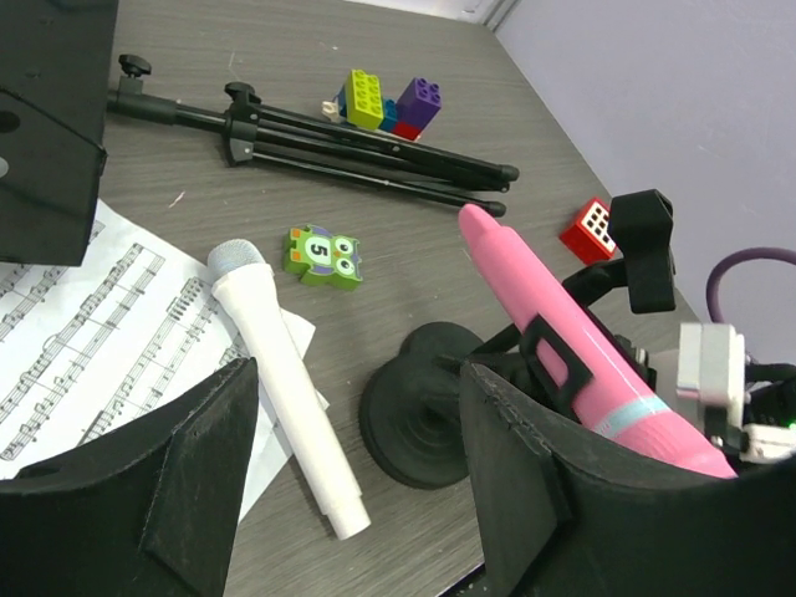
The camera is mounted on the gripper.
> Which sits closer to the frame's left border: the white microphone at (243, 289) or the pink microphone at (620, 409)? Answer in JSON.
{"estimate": "the white microphone"}
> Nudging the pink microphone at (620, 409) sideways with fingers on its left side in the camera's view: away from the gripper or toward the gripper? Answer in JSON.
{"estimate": "away from the gripper"}
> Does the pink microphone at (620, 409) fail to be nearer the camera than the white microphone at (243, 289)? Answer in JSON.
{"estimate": "no"}
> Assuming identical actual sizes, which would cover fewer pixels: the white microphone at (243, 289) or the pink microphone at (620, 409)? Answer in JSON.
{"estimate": "the white microphone"}
